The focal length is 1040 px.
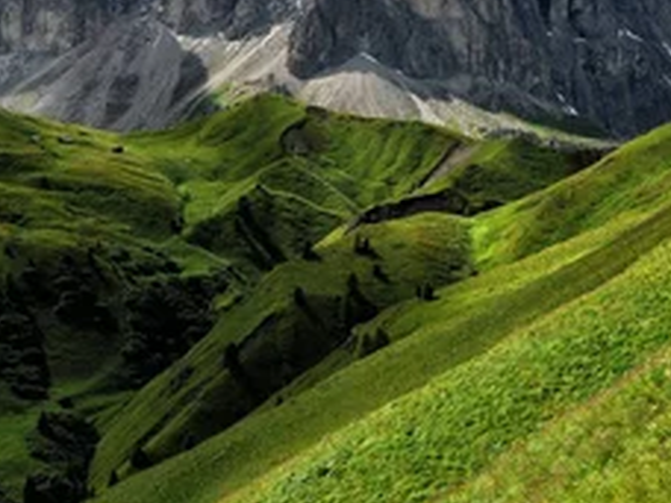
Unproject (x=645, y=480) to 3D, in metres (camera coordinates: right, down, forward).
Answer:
(7.26, 5.39, 24.16)

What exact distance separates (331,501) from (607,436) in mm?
12813

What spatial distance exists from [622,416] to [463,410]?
10831mm

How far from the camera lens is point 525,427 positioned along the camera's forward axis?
35.3 meters

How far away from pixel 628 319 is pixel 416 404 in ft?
29.8

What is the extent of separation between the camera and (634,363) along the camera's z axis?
116ft

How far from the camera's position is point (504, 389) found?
38664 millimetres

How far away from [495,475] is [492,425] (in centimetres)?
592

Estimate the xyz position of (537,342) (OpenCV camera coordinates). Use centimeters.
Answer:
(806, 369, 4150)

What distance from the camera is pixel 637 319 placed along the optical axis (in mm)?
38738

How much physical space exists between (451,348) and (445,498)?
2894 centimetres

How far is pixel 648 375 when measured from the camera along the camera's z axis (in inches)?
1168

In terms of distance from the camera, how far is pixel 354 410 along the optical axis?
5847 centimetres

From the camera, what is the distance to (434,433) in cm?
3803

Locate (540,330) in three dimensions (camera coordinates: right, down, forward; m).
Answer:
(8.53, 3.36, 43.32)

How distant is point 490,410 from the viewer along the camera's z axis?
124 ft

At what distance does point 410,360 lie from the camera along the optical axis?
2487 inches
